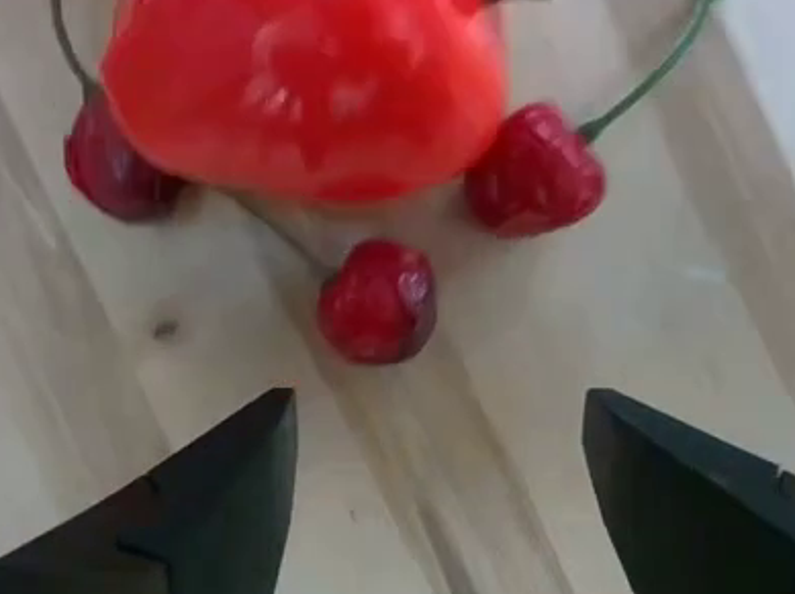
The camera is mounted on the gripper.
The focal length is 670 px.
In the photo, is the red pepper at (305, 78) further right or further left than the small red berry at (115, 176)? right
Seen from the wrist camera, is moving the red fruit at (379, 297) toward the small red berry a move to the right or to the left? left
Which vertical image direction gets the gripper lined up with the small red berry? up
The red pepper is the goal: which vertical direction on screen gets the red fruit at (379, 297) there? up
